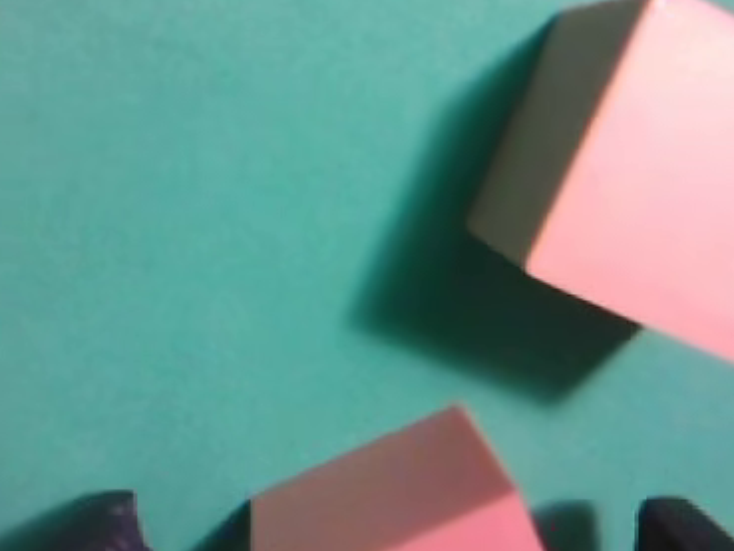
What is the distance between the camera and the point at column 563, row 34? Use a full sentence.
The point at column 563, row 34 lies at roughly 0.116 m from the camera.

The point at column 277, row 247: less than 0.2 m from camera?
yes

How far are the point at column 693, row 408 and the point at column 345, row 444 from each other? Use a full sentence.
Measured point to point, the point at column 693, row 408 and the point at column 345, row 444 are 0.048 m apart.

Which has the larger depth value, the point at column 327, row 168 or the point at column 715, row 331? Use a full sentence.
Between the point at column 327, row 168 and the point at column 715, row 331, the one lying at greater depth is the point at column 327, row 168.

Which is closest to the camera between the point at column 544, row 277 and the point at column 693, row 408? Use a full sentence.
Between the point at column 693, row 408 and the point at column 544, row 277, the nearer to the camera turns out to be the point at column 544, row 277.

